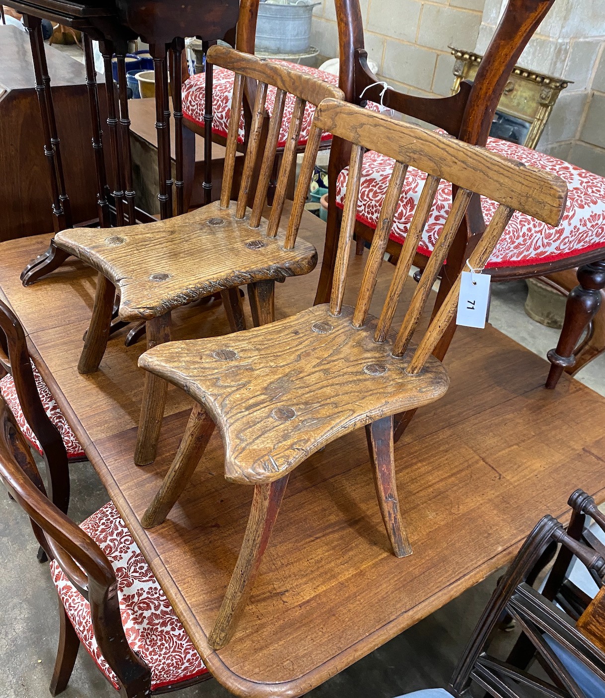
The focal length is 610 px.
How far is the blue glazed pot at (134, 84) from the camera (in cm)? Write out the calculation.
Edge pixels: (133, 70), (133, 98)
True size ≈ 16.1 cm
Size in pixels = 98 − 70 = 28 px
Depth = focal length × true size ÷ size in pixels = 610 × 16.1 ÷ 28 = 350.8 cm
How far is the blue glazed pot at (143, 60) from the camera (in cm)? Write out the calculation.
Edge pixels: (132, 66), (153, 66)
True size ≈ 12.7 cm
Size in pixels = 153 − 132 = 21 px
Depth = focal length × true size ÷ size in pixels = 610 × 12.7 ÷ 21 = 368.9 cm
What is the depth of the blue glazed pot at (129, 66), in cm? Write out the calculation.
Edge pixels: (111, 69), (142, 69)
True size ≈ 17.3 cm
Size in pixels = 142 − 111 = 31 px
Depth = focal length × true size ÷ size in pixels = 610 × 17.3 ÷ 31 = 340.4 cm
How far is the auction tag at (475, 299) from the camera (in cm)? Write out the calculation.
Edge pixels: (477, 272), (470, 327)
True size ≈ 8.8 cm
Size in pixels = √((477 − 470)² + (327 − 272)²) = 55 px
Depth = focal length × true size ÷ size in pixels = 610 × 8.8 ÷ 55 = 97.6 cm
